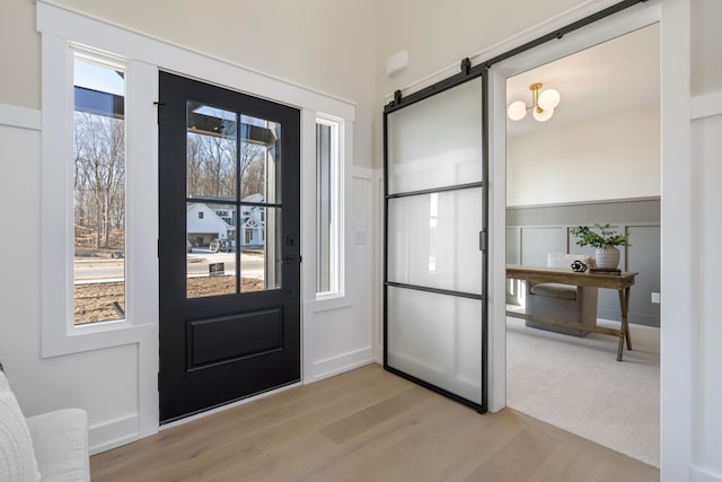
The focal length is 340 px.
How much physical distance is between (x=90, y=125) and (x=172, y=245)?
2.57 ft

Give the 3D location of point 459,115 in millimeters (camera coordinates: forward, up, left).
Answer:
(2430, 899, -709)

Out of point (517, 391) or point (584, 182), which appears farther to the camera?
point (584, 182)

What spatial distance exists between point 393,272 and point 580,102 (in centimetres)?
359

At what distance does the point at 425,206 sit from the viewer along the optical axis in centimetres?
271

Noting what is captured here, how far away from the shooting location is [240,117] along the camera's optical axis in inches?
93.5

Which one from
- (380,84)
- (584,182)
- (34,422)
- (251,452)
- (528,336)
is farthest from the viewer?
(584,182)

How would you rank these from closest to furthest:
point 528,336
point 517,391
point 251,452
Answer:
point 251,452 < point 517,391 < point 528,336

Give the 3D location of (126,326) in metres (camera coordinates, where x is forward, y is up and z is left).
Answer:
(1.93, -0.49, 1.34)

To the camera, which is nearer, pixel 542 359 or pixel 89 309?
pixel 89 309

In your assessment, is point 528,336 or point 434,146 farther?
point 528,336

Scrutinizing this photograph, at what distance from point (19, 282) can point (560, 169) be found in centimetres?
626

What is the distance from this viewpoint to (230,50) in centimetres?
231

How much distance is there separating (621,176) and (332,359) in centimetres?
471

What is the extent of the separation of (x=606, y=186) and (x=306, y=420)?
5104 mm

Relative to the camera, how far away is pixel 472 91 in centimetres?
234

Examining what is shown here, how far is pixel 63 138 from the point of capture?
5.77 feet

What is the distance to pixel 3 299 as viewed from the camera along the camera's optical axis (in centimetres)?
163

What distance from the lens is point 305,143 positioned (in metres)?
2.66

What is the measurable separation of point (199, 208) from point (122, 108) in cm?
69

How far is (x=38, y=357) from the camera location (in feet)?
5.57

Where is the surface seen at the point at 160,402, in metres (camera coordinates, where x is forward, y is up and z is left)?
(2.04, -0.97, 1.20)

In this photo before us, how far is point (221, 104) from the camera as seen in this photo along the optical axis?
7.48 ft
